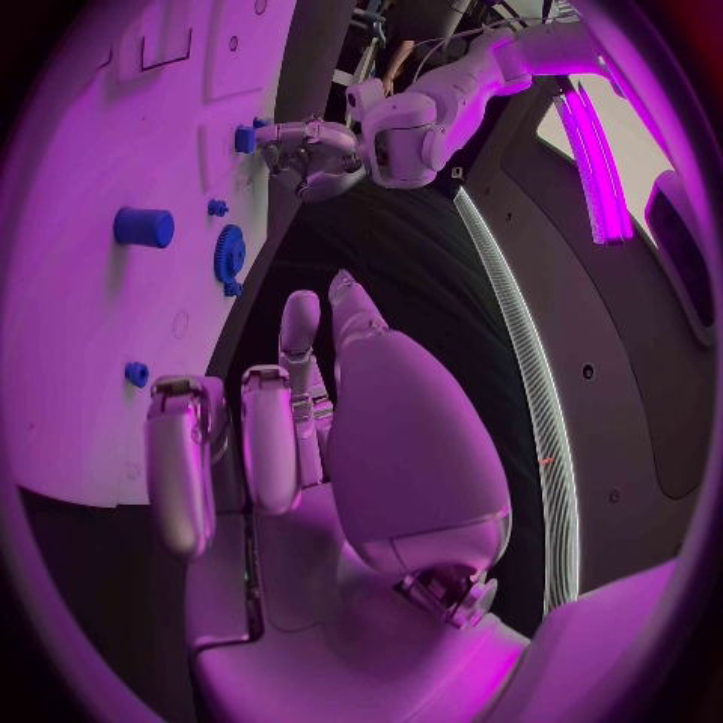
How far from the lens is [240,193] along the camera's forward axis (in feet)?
0.654

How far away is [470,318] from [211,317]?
176.5cm

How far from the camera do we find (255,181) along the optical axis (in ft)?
0.742

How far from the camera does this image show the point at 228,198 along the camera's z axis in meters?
0.176

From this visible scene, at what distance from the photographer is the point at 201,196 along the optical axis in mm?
130

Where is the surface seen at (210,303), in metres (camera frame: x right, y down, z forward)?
(-0.179, -0.056, 0.207)

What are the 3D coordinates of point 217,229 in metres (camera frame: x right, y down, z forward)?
(-0.156, -0.118, 0.178)

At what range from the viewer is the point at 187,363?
7.04 inches

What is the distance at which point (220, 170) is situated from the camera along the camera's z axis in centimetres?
14.0

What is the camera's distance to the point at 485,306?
173.8 centimetres

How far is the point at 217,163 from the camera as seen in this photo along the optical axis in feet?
0.429

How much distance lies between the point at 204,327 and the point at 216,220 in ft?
0.334

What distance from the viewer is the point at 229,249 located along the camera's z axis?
0.202 m

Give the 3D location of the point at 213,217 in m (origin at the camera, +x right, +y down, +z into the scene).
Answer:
(-0.151, -0.121, 0.162)
